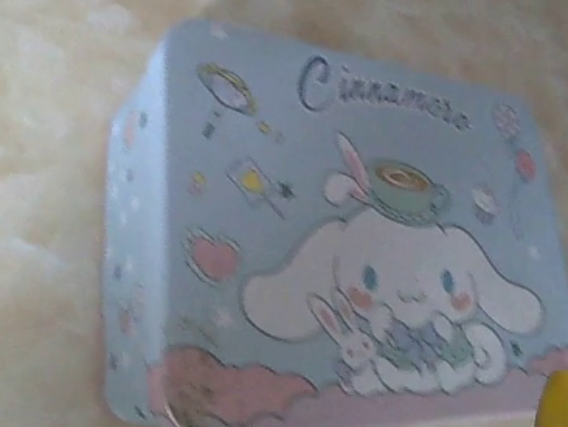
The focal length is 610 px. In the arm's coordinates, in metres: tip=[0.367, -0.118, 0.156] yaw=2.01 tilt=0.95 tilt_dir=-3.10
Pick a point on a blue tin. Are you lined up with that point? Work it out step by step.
Blue tin: pixel (332, 249)
Where the gripper would land if lowered straight down: (33, 411)
Gap right in the picture ~ 0.073 m
Gap up in the picture ~ 0.049 m
Picture right, in the arm's axes = (cos(yaw), sin(yaw)) = (cos(2.01), sin(2.01)) = (-0.425, 0.905)
Picture up, in the arm's axes = (-sin(yaw), cos(yaw)) = (-0.905, -0.425)
Move = gap right * picture right + gap up * picture up = 0.073 * (-0.425, 0.905) + 0.049 * (-0.905, -0.425) = (-0.075, 0.045) m
New position = tip + move = (0.367, -0.118) + (-0.075, 0.045) = (0.292, -0.073) m
Length of the move = sqrt((-0.075)**2 + 0.045**2) = 0.087 m
Lined up (within 0.02 m)? 0.087 >= 0.02, so no
